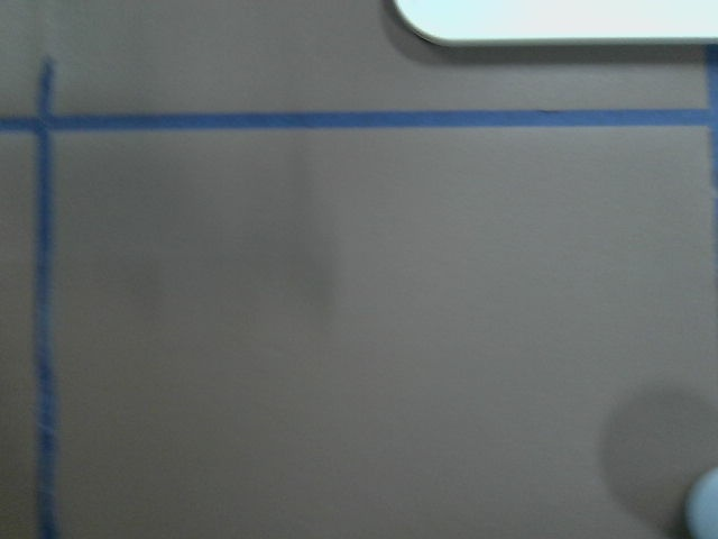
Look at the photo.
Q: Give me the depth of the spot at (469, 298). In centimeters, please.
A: 30
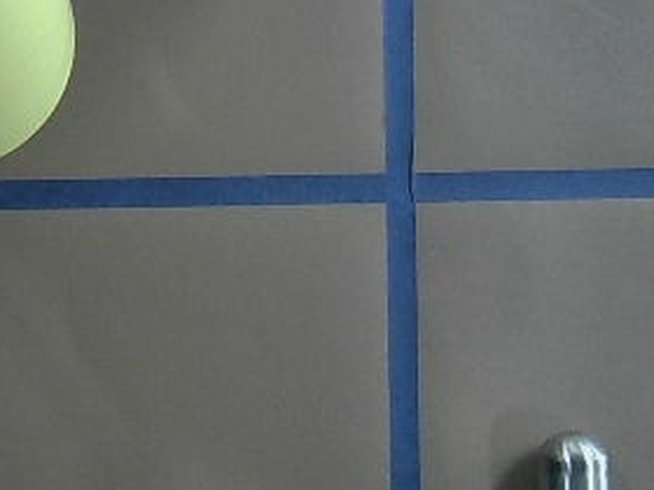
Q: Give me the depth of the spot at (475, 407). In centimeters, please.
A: 36
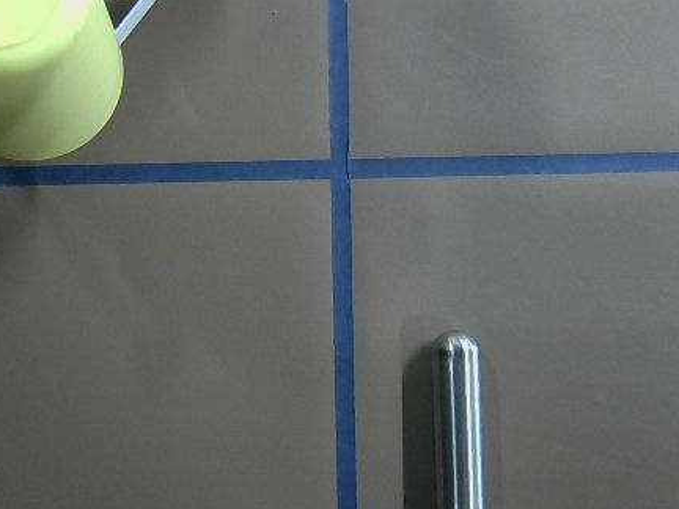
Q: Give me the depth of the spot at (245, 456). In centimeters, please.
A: 36
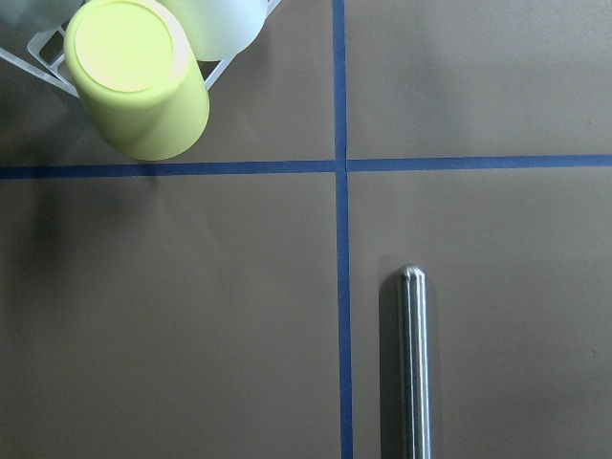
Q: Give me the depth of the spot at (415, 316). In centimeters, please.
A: 35
